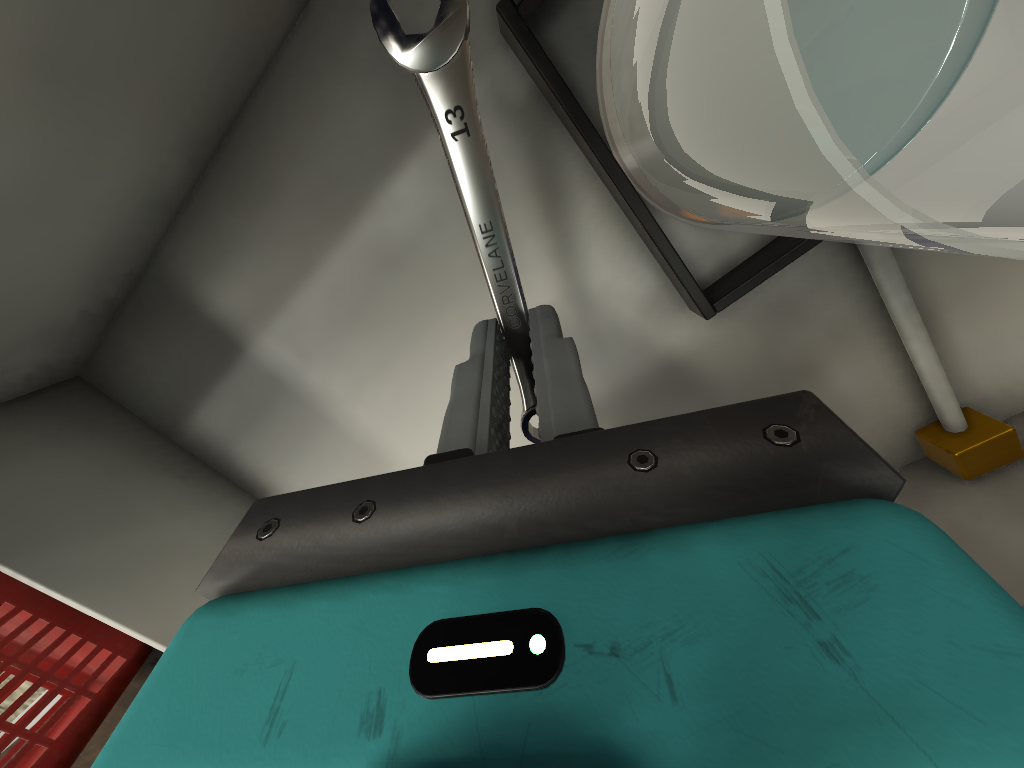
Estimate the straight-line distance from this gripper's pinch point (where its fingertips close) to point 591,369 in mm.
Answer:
87

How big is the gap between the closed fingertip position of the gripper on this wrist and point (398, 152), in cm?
11.4

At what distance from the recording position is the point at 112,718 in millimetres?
762

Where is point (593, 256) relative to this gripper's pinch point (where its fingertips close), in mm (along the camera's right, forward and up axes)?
(41, 43, 48)

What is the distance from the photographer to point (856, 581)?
0.126 ft

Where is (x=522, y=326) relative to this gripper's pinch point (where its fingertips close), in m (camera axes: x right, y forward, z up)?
(0.002, -0.004, 0.002)

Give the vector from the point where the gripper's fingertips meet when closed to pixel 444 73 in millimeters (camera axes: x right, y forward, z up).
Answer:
(-24, -37, 77)

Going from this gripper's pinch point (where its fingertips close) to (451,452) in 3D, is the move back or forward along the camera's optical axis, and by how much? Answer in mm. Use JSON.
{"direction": "back", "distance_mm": 65}

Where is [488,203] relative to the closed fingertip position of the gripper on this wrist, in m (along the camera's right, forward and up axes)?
(-0.011, -0.022, 0.043)

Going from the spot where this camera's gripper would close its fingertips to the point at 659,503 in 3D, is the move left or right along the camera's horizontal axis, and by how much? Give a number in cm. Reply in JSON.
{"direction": "right", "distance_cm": 1.9}

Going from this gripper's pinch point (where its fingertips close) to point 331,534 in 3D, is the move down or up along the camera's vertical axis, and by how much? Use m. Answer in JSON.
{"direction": "down", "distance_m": 0.048}

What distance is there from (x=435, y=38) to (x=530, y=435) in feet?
0.475

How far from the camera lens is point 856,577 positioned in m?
0.039

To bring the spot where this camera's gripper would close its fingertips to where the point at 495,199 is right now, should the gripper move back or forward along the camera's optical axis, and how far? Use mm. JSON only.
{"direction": "back", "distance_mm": 23}

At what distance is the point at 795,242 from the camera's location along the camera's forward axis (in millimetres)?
170

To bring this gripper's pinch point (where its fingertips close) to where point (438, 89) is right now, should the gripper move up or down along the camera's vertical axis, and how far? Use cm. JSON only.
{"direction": "up", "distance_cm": 7.4}

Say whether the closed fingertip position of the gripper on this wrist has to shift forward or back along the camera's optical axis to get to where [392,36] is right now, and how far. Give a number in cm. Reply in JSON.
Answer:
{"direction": "back", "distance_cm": 4.1}

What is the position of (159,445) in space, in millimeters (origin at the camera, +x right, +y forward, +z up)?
(-251, 256, -44)
